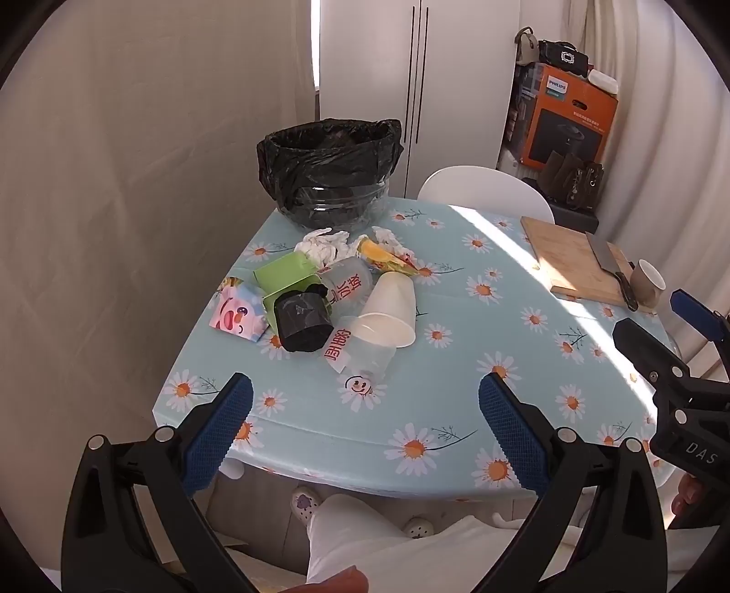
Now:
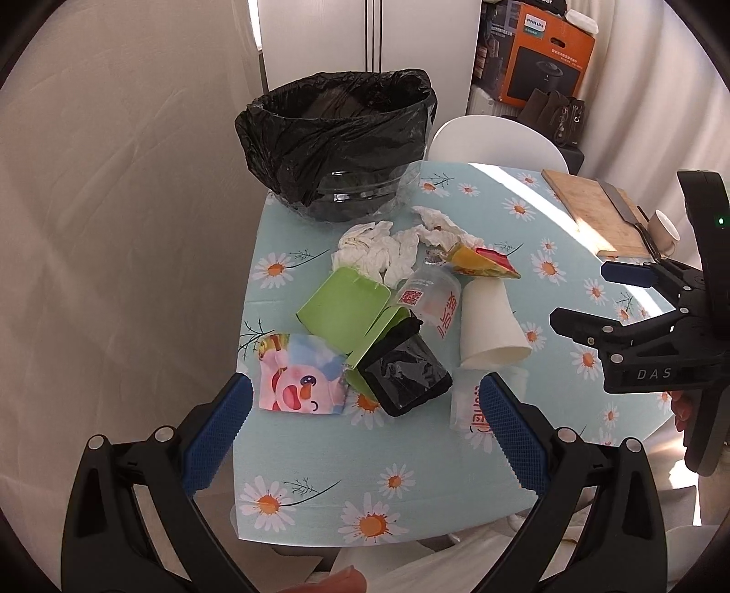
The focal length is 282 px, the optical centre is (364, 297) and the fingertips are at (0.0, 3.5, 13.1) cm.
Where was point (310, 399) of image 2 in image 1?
[239, 323]
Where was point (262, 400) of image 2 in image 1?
[212, 320]
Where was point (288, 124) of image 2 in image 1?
[279, 151]
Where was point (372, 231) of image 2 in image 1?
[331, 236]
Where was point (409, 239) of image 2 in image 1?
[355, 244]
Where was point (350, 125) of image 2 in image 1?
[313, 155]
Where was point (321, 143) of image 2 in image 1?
[295, 164]
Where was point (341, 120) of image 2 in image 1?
[308, 151]
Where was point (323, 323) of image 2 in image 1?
[267, 280]
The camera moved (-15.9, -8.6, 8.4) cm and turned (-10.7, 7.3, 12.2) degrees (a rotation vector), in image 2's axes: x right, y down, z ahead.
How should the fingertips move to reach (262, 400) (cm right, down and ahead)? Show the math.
In image 1: (212, 320)
Lens distortion: too large to triangulate
Depth by eye ~ 26.3 cm
Right of the camera ~ -10.5 cm
Down from the camera ~ 10.6 cm
Offset = (right, down, depth) - fingertips = (-10.5, 10.6, 26.3) - (0.0, 3.5, 13.1) = (-10.5, 7.1, 13.2) cm
Between the fingers? no
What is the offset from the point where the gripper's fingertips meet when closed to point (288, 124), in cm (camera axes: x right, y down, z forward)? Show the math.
In image 1: (279, 151)
Lens distortion: too large to triangulate
Depth by eye ~ 24.4 cm
Right of the camera ~ -7.9 cm
Down from the camera ~ -17.9 cm
Offset = (right, down, depth) - fingertips = (-7.9, -17.9, 24.4) - (0.0, 3.5, 13.1) = (-7.9, -21.4, 11.3) cm
Between the fingers? no
